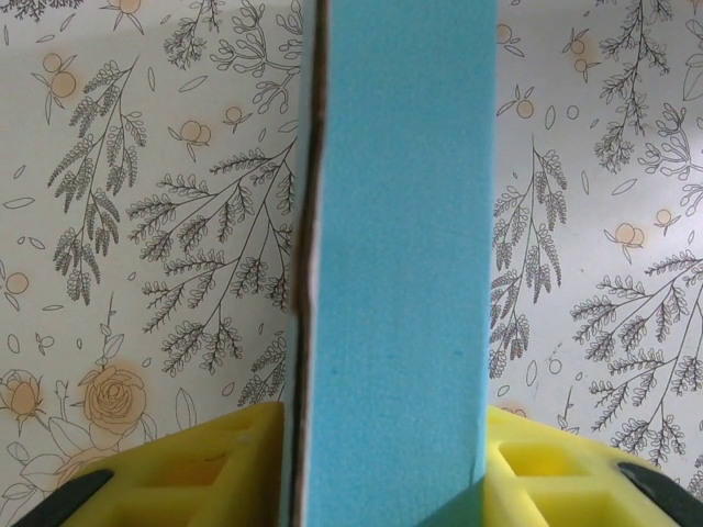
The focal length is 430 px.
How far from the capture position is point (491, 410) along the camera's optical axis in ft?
0.281

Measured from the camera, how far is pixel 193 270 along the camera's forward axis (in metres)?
0.186

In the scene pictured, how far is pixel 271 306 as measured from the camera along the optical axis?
0.187 meters

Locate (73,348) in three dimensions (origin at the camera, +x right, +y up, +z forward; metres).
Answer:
(-0.121, -0.036, 0.182)

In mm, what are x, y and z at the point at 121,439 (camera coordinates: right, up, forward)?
(-100, -75, 181)

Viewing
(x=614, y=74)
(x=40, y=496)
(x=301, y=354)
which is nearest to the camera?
(x=301, y=354)

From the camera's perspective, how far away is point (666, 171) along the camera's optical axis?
0.198 metres

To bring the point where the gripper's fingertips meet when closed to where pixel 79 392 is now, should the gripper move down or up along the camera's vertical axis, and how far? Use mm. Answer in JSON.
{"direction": "down", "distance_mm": 21}

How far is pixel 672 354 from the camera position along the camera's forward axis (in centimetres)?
19.3

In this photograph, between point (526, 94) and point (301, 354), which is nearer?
point (301, 354)

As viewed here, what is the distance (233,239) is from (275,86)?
72mm

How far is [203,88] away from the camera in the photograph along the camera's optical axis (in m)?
0.191

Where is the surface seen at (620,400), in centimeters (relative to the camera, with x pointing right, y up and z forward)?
(11.9, -6.1, 19.1)

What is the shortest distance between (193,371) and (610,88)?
23.0cm

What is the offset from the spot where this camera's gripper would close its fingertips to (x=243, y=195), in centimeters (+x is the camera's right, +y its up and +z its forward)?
(-5.1, 6.4, 9.5)

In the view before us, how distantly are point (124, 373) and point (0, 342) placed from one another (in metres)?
0.054

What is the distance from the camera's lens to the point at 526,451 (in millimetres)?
71

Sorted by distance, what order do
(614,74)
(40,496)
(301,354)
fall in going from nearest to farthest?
(301,354) < (40,496) < (614,74)

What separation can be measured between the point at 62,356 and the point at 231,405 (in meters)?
0.076

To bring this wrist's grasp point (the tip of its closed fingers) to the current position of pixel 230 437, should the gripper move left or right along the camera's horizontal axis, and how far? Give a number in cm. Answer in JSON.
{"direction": "left", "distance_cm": 2.4}

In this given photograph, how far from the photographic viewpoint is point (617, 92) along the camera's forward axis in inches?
7.84

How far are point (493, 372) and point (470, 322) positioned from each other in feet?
0.473

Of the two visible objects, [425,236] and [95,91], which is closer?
[425,236]

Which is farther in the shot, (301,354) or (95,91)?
(95,91)

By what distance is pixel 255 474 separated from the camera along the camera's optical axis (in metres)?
0.068

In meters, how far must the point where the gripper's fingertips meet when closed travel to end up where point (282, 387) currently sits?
0.099

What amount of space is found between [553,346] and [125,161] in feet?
0.679
